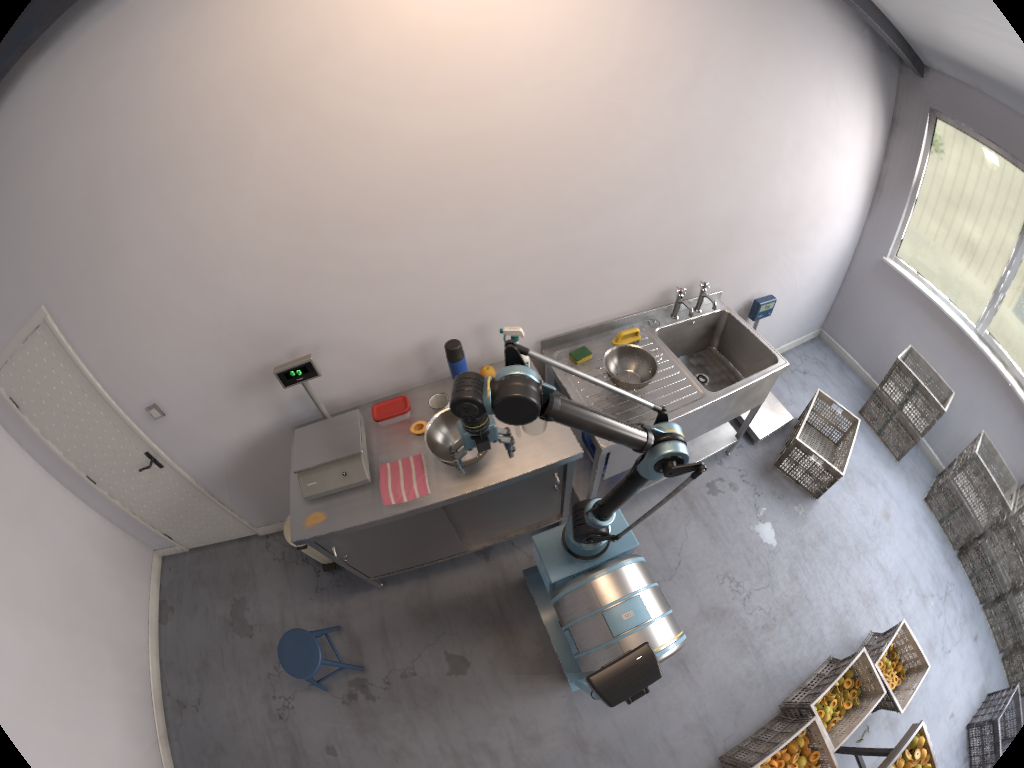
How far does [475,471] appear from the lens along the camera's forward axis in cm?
135.2

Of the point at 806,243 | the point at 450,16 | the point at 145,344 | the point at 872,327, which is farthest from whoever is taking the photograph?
the point at 872,327

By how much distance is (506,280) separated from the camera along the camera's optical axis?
1451 millimetres

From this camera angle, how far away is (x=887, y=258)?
191.2cm

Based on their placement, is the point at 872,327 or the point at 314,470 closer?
the point at 314,470

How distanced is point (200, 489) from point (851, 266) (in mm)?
5372

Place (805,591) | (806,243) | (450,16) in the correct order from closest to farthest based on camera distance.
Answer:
(450,16) < (805,591) < (806,243)

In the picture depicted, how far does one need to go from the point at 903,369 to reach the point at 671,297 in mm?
2248

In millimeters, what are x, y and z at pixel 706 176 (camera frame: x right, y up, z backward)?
(897, 957, -1361)

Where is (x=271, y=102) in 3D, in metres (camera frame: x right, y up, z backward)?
(-0.701, 0.820, -0.695)

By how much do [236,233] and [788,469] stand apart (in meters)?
3.224

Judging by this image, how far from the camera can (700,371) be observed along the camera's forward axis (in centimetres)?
197.2

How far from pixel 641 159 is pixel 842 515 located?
2622 millimetres

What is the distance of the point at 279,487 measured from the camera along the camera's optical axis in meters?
1.819

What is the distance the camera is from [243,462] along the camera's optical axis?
1591 millimetres

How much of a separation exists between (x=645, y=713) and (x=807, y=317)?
337.6 cm

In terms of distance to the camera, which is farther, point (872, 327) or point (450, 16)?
point (872, 327)

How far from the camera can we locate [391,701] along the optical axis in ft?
4.536

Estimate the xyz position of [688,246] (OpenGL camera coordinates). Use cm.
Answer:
(88.5, 69.0, -162.9)

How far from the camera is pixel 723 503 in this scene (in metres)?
2.016

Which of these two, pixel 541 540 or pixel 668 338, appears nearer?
pixel 541 540

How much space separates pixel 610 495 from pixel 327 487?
1.042m

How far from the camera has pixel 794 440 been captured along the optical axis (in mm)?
1897
